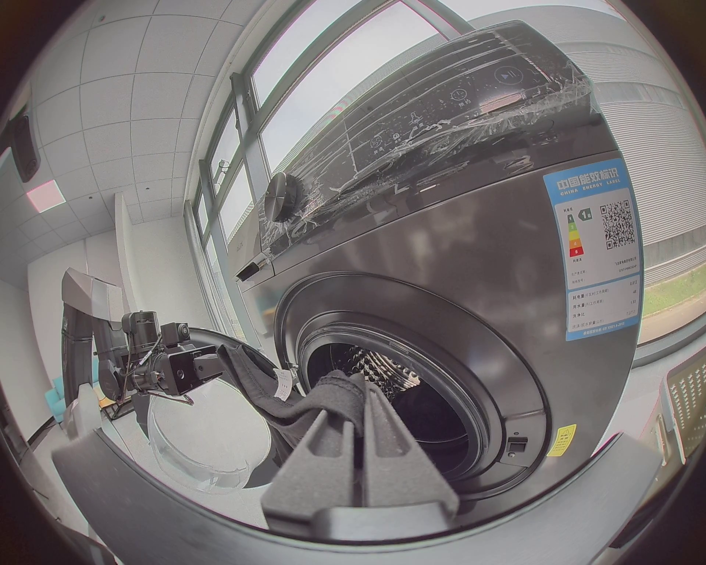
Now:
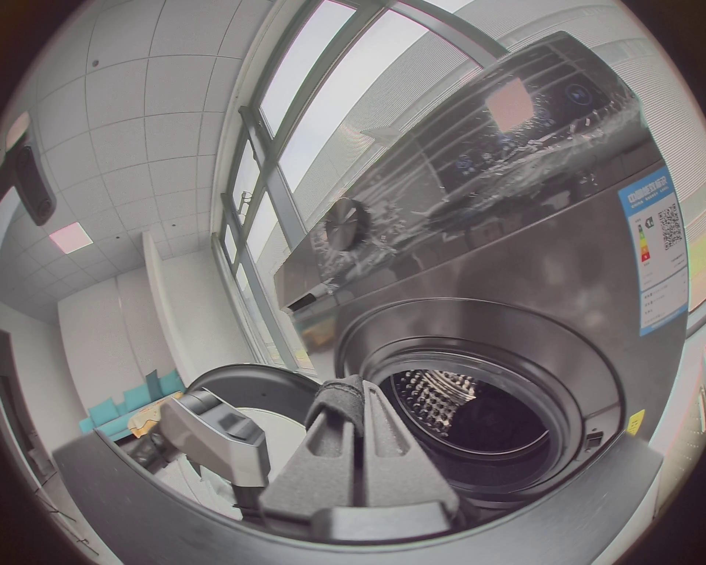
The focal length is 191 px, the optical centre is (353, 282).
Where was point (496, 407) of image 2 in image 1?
[432, 395]
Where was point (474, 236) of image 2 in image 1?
[379, 213]
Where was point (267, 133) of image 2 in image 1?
[254, 103]
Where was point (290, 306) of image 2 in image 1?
[238, 275]
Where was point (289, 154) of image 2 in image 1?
[272, 127]
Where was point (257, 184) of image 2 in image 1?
[236, 154]
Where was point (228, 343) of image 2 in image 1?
[192, 317]
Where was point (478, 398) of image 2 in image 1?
[417, 385]
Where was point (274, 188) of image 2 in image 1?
[252, 160]
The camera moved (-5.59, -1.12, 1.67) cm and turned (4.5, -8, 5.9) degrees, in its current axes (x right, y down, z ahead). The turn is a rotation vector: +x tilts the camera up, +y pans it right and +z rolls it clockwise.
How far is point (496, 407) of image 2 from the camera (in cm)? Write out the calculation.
Same point in image 1: (432, 395)
Lens distortion: too large to triangulate
Estimated depth ≈ 31.2 cm
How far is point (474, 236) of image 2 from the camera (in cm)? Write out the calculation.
Same point in image 1: (379, 213)
Lens distortion: too large to triangulate
Estimated depth ≈ 12.8 cm
